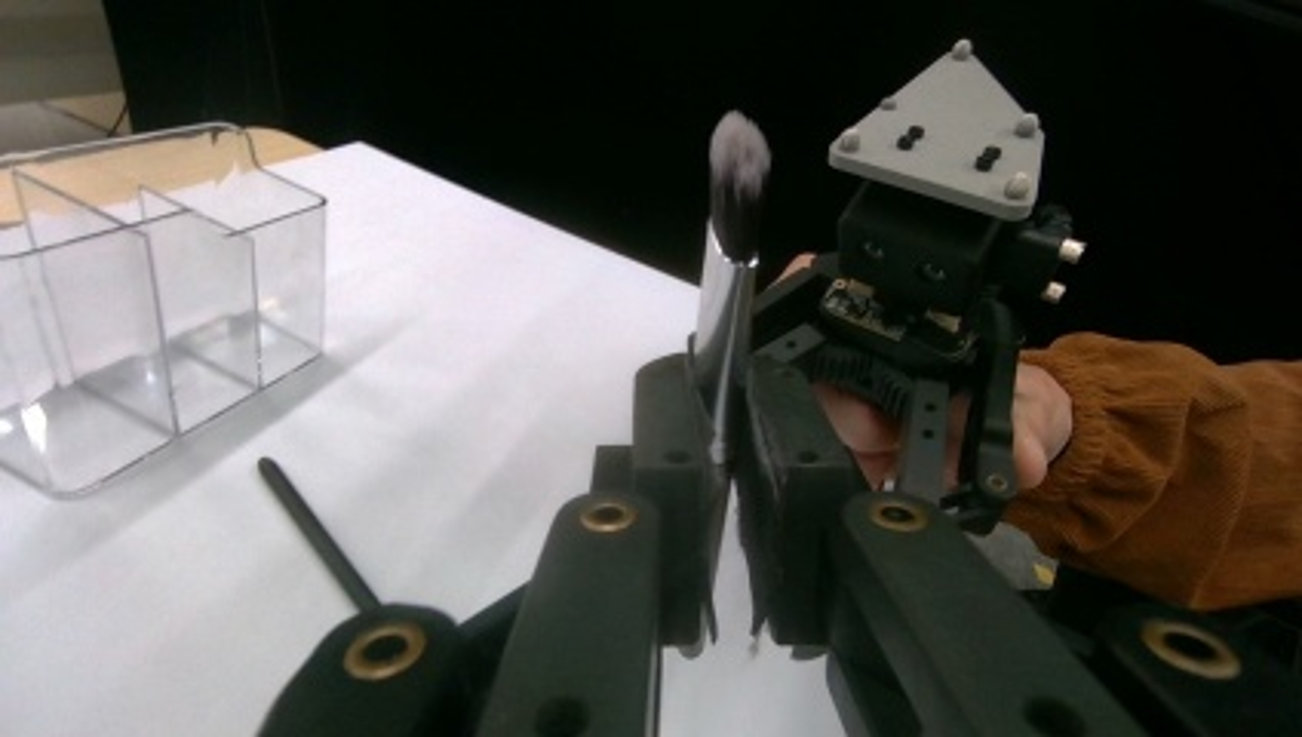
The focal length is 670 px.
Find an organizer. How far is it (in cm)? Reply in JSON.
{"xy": [164, 241], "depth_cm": 22.9}
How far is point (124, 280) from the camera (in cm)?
22.2
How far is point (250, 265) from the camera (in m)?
0.269
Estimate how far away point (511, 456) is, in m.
0.323
